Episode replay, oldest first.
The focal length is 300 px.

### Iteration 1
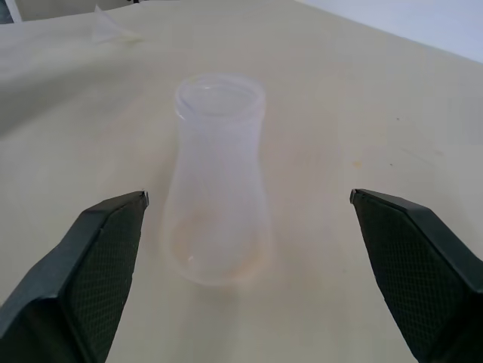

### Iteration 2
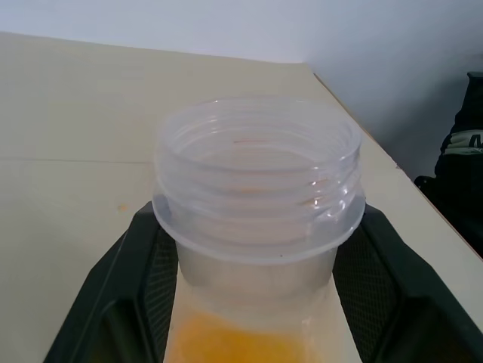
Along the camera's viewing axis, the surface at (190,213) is 0.066 m out.
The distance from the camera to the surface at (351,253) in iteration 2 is 0.074 m.
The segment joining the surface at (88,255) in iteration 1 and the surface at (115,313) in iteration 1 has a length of 0.020 m.
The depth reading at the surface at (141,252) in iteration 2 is 0.063 m.
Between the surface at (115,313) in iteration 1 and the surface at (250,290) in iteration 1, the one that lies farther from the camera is the surface at (250,290) in iteration 1.
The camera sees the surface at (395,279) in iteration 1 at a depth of 0.075 m.
